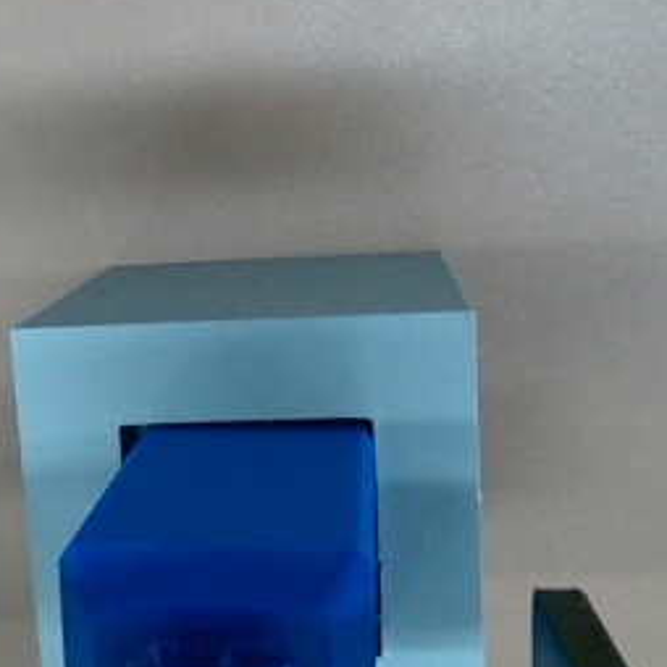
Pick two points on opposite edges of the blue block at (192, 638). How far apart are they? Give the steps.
Real size ≈ 4.5 cm
Opposite edges: (67, 641), (377, 635)
Apparent size = √((377 − 67)² + (641 − 635)²) = 310 px
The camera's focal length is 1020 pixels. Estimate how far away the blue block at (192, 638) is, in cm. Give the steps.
Distance from the camera = focal length × real size / apparent size = 1020 × 4.5 / 310 = 14.8 cm
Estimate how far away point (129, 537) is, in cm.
15.1
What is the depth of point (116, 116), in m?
0.271
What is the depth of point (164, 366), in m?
0.201
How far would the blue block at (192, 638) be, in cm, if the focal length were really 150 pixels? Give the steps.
Distance from the camera = focal length × real size / apparent size = 150 × 4.5 / 310 = 2.2 cm
